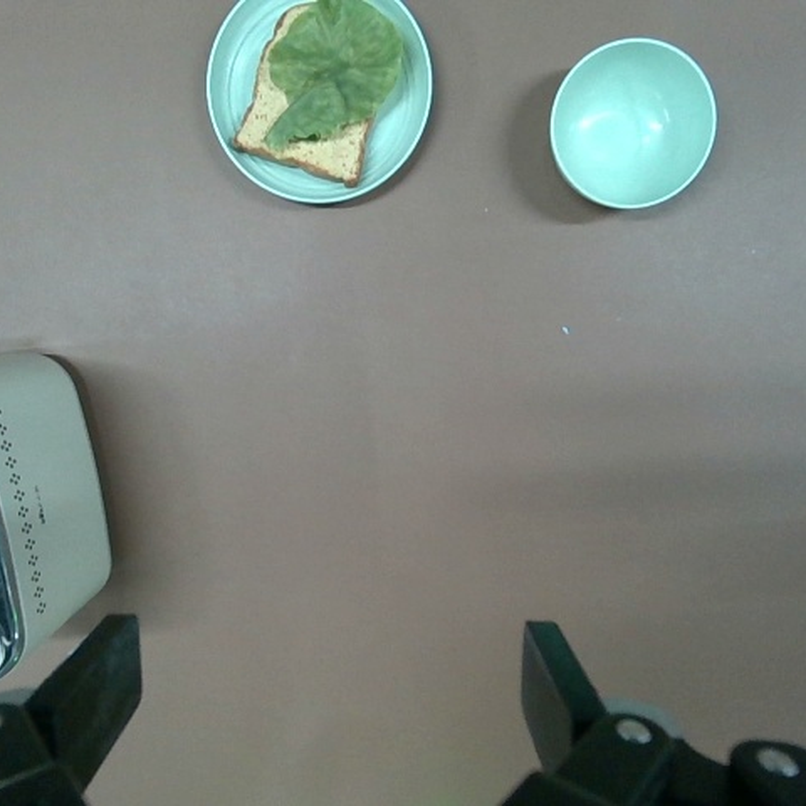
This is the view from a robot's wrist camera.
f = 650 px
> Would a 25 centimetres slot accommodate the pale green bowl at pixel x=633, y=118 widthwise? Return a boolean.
true
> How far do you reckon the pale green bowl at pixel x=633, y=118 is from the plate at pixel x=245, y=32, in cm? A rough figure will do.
35 centimetres
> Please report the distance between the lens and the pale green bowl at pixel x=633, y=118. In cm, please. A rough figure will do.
57 centimetres
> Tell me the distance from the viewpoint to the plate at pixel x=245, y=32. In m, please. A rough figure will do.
0.58 metres
